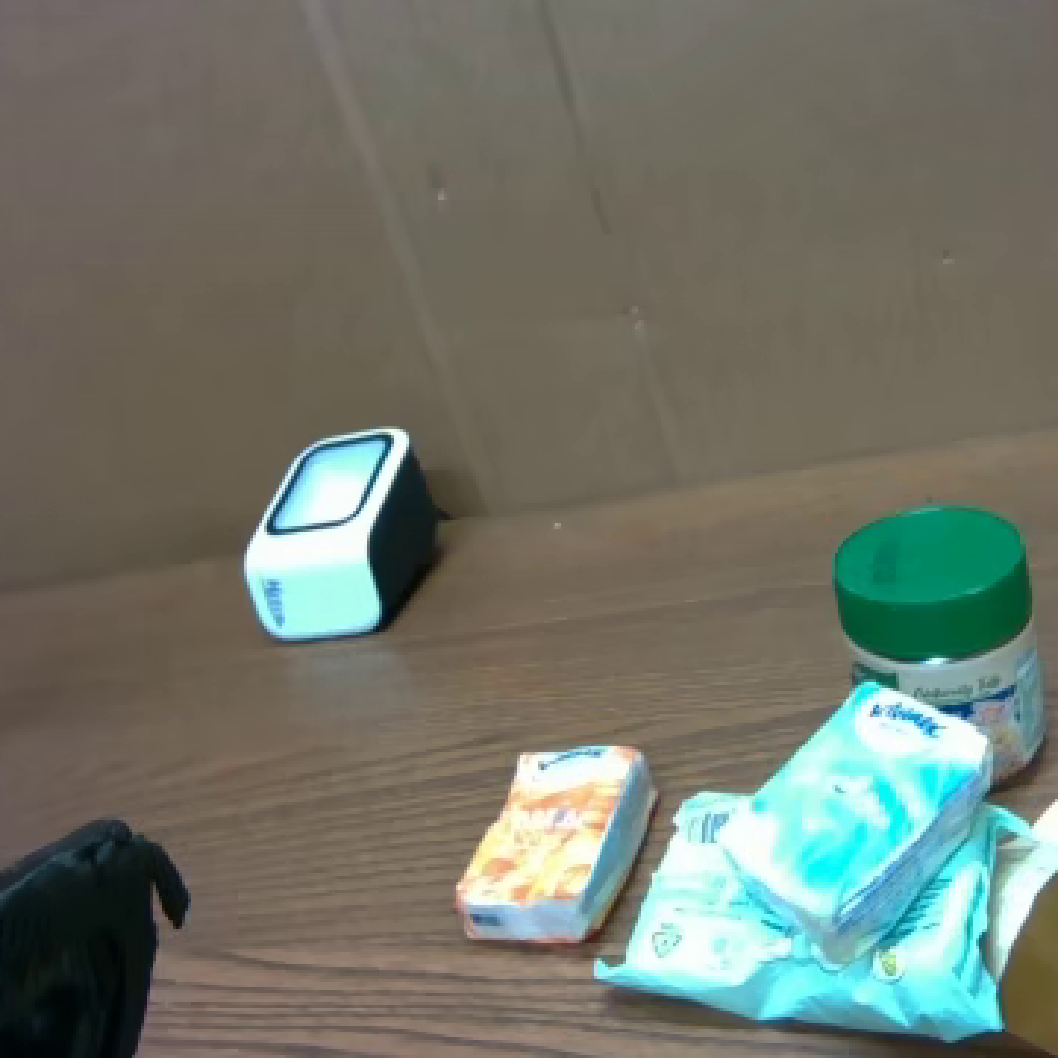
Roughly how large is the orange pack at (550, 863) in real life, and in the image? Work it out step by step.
Actual size ~ 7.6 cm
Edges: (514, 938), (607, 748)
Apparent size = sqrt((607 - 514)**2 + (938 - 748)**2) = 212 px
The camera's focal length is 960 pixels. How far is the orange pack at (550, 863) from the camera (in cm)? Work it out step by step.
Depth = focal length * actual size / apparent size = 960 * 7.6 / 212 = 34.4 cm
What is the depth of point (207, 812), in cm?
45.2
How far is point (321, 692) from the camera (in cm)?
53.0
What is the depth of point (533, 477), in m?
0.687
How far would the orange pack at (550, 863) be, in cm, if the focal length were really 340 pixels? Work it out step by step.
Depth = focal length * actual size / apparent size = 340 * 7.6 / 212 = 12.2 cm
